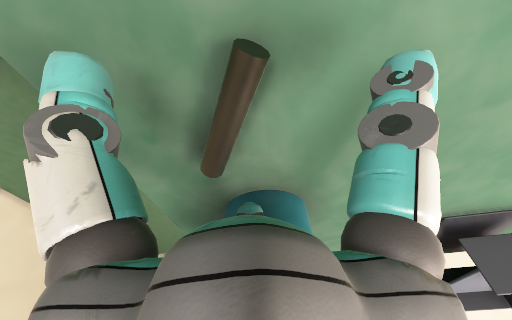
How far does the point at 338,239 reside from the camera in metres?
0.329

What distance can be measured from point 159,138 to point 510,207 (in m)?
0.419

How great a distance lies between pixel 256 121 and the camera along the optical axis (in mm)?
156

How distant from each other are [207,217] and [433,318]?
9.53 inches

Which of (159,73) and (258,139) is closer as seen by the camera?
(159,73)

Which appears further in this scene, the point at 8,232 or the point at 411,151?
the point at 8,232

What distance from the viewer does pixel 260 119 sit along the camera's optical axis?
0.154m

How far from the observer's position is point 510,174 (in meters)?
0.217

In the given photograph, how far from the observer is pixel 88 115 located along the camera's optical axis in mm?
69

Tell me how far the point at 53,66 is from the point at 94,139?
1.56 inches

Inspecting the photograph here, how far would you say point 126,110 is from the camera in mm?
145

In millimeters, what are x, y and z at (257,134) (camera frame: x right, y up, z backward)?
(1, 20, -165)

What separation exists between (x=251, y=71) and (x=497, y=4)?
12.8 cm

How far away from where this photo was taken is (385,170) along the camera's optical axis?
63mm

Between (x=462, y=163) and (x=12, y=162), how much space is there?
1916mm

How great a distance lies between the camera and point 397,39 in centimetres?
11.8

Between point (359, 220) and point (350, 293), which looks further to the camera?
point (359, 220)

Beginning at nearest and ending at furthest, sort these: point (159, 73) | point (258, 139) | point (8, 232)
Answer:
point (159, 73) → point (258, 139) → point (8, 232)

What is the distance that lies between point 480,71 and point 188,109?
0.188 metres

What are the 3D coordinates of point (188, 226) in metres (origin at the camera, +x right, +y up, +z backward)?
(-0.088, -0.086, -0.277)

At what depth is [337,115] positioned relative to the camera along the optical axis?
154 mm

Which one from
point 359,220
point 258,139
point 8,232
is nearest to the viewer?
point 359,220

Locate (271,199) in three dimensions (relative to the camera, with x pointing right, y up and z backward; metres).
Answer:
(0.015, -0.039, -0.212)
